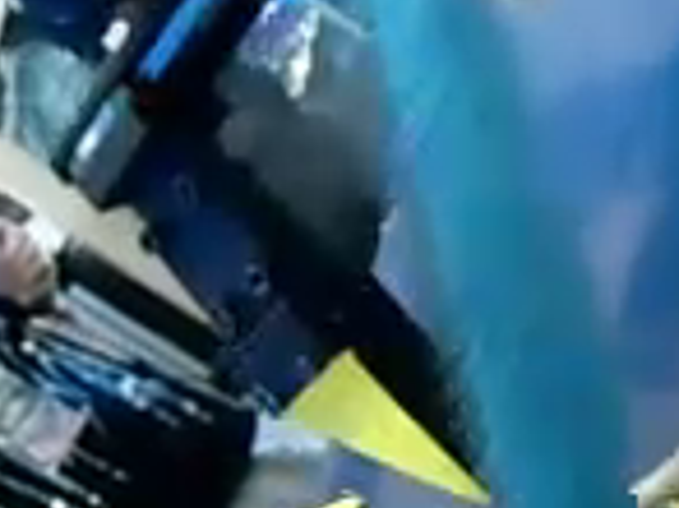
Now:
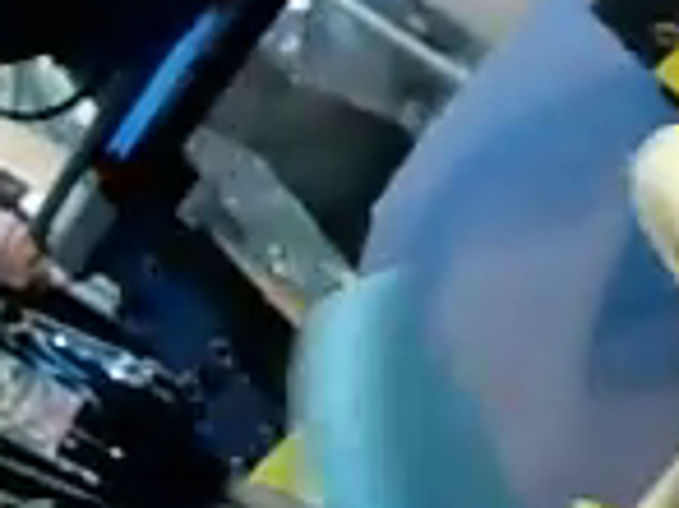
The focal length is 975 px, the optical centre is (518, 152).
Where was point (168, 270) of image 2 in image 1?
[200, 195]
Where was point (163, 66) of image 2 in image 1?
out of view
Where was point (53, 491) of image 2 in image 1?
out of view
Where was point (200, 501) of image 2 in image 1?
out of view
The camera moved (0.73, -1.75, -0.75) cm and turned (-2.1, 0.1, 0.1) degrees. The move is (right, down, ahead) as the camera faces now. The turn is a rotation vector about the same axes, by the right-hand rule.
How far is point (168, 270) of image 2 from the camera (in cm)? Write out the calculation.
Same point in image 1: (200, 195)
Lens distortion: too large to triangulate
Depth ≈ 17.1 cm
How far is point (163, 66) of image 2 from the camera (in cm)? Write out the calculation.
Same point in image 1: out of view, so can't triangulate
Depth ≈ 16.1 cm
